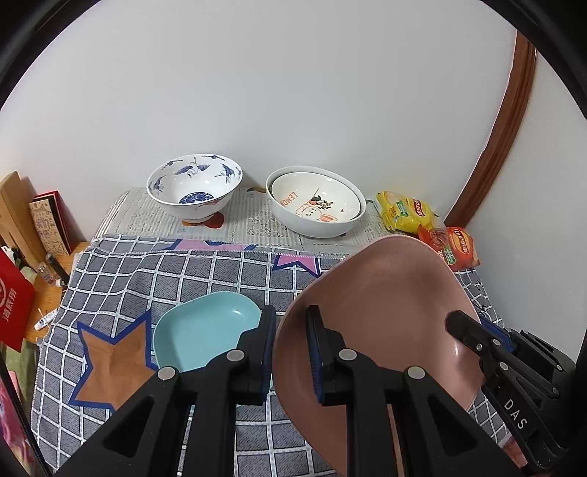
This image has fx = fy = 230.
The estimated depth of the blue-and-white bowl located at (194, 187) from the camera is 17.1 in.
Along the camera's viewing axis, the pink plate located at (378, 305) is 5.6 in out.
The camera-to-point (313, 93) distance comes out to 14.3 in.
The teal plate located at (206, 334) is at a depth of 10.4 in.
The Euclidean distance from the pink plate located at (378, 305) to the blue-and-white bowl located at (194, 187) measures 16.9 in.
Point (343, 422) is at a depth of 4.1 in.
